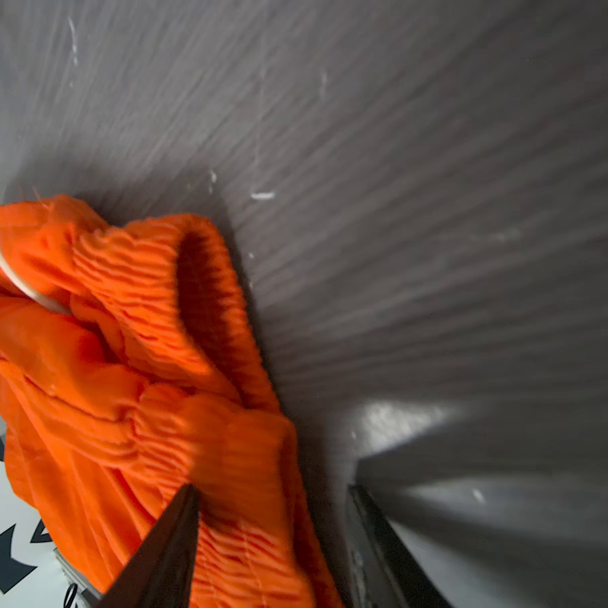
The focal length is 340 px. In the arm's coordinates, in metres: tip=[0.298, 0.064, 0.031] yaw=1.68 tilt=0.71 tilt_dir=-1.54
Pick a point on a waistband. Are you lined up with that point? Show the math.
Waistband: at (227, 457)
Spot straight below the gripper: (267, 502)
Error right in the image ≈ -0.010 m
Error up in the image ≈ 0.014 m
Image right, in the arm's axes = (cos(yaw), sin(yaw)) = (cos(1.68), sin(1.68)) = (-0.109, 0.994)
Image up, in the arm's axes = (-sin(yaw), cos(yaw)) = (-0.994, -0.109)
Move = error right · image right + error up · image up = -0.010 · (-0.109, 0.994) + 0.014 · (-0.994, -0.109) = (-0.013, -0.011) m
Target = tip + move = (0.298, 0.064) + (-0.013, -0.011) = (0.285, 0.053) m
Length of the move = √((-0.013)² + (-0.011)²) = 0.017 m
Lined up (within 0.02 m)? 0.017 < 0.02, so yes
